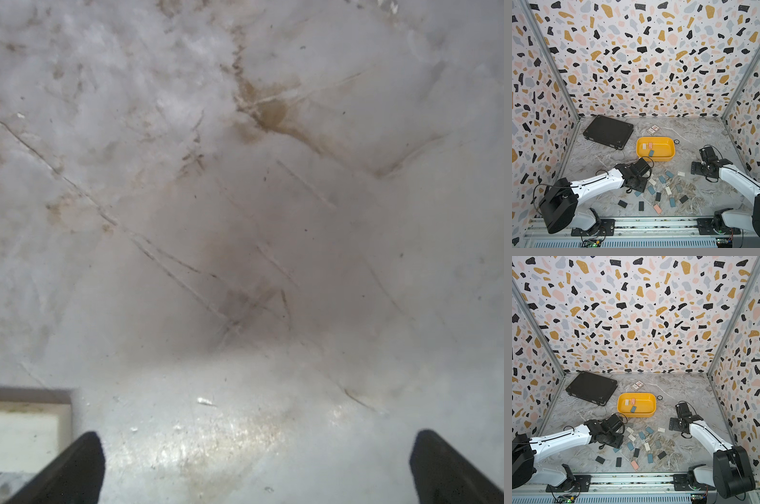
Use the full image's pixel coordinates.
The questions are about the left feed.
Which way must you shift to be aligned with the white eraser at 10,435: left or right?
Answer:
Left.
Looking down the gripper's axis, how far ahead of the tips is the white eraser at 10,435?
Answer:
Approx. 1.0 in.
